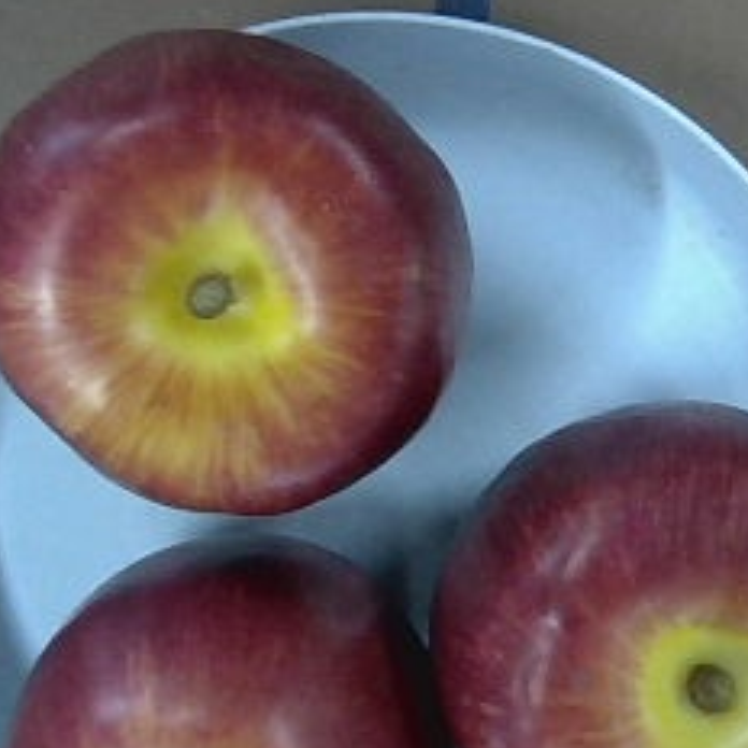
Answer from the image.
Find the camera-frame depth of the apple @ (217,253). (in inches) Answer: 8.5 inches
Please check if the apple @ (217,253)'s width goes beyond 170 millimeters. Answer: nope
